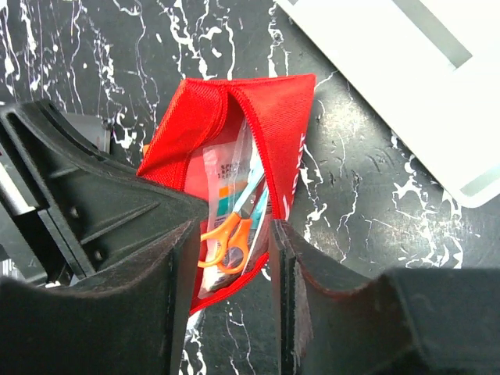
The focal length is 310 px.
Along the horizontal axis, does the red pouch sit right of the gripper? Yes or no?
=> No
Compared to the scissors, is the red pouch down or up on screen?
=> up
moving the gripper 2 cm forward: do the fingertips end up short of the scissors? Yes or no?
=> Yes
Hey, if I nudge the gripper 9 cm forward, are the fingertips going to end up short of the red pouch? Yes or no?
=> No
